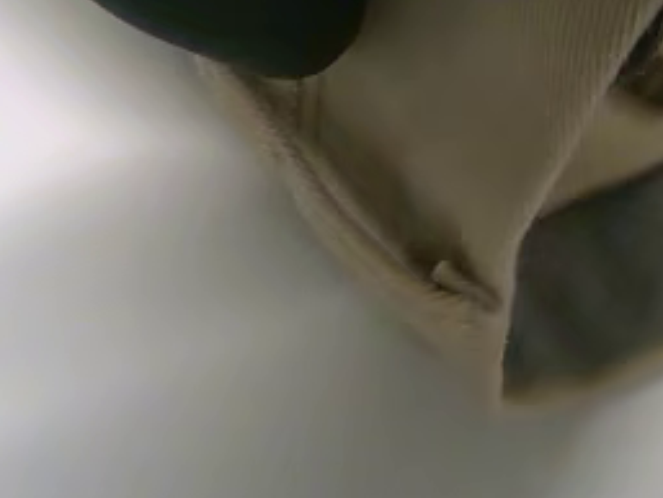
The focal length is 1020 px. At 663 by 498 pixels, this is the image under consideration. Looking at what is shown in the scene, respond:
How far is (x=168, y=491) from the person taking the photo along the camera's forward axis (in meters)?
0.187

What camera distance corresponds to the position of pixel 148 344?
0.658ft

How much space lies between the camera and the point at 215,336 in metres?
0.202

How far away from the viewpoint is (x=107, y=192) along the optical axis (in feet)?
0.709

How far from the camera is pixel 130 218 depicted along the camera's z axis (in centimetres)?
21.4

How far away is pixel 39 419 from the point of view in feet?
0.631

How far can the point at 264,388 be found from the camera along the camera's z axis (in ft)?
0.646

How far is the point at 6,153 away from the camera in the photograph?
0.219m
